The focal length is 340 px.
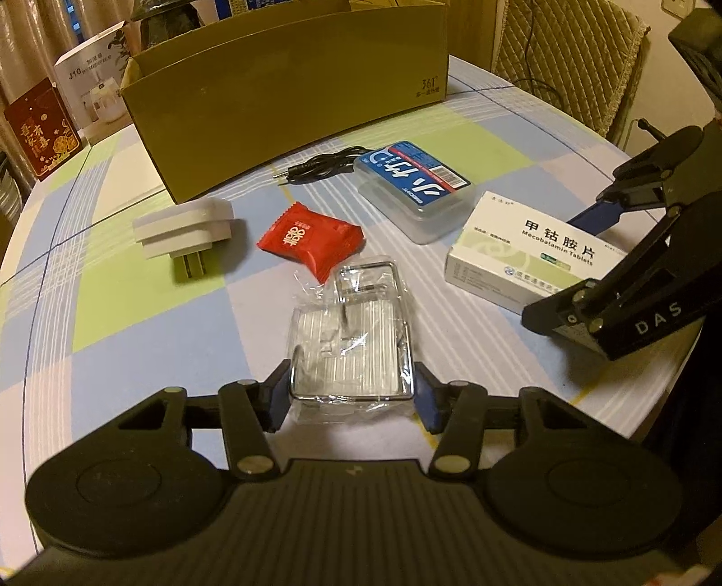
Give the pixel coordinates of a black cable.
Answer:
[316,168]

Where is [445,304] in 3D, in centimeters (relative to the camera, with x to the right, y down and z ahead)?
(4.8, 0.6, 19.3)

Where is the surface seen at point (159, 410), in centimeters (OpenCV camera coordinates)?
(-5.8, 3.3, 7.8)

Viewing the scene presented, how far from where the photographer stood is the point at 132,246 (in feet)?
0.791

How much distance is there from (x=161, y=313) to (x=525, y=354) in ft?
0.764

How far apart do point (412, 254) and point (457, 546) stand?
190 millimetres

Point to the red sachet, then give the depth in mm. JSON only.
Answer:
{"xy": [312, 238], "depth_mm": 208}

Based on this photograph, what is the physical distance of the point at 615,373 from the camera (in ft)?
0.513

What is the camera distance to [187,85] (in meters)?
0.188

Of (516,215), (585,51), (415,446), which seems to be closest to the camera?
(415,446)

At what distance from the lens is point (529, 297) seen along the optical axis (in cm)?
16.8

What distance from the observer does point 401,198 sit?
21.8 cm

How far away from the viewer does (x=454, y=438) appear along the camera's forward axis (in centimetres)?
7.1

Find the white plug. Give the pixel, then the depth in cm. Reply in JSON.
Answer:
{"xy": [184, 228], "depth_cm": 17.8}

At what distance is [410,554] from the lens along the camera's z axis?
0.039m

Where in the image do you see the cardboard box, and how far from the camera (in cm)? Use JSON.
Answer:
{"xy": [289, 86], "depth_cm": 24.5}

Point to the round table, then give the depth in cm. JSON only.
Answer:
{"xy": [112, 325], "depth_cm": 19.6}

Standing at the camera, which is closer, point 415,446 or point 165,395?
point 165,395

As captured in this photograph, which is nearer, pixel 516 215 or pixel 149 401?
pixel 149 401

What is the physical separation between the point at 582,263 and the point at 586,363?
6.0cm

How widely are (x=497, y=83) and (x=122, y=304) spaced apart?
20.99 inches

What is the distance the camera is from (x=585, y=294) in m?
0.129

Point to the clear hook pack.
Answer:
(351, 341)
